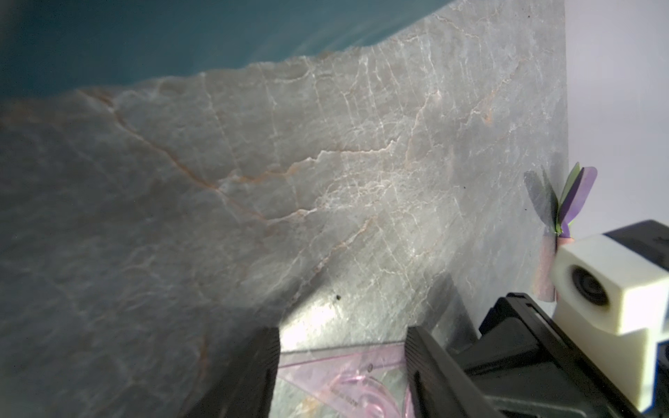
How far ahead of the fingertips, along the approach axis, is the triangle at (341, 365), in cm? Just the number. 1.1
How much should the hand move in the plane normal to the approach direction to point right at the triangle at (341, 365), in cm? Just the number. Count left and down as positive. [-0.2, 3.5]
